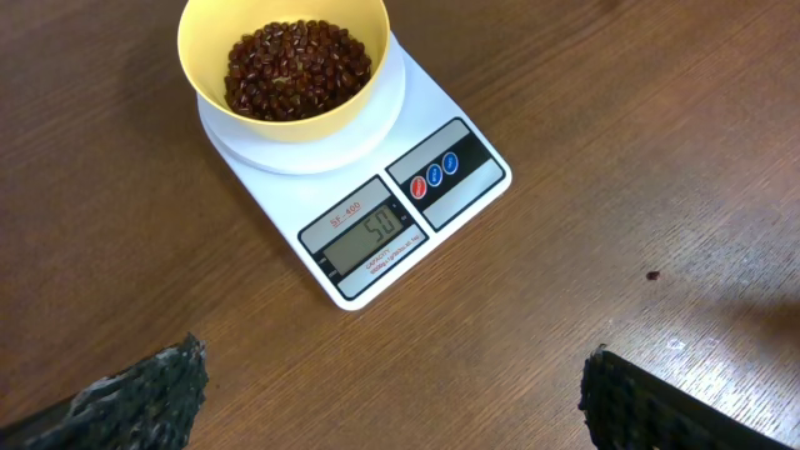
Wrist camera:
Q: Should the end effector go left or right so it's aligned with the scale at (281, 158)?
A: left
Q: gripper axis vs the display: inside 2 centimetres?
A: no
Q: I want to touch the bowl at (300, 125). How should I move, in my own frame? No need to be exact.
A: 5 centimetres to the left / 2 centimetres up / 15 centimetres forward
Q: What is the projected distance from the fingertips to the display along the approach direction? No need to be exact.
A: about 17 centimetres
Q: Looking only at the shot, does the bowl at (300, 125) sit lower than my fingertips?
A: no
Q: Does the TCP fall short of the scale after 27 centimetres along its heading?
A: no
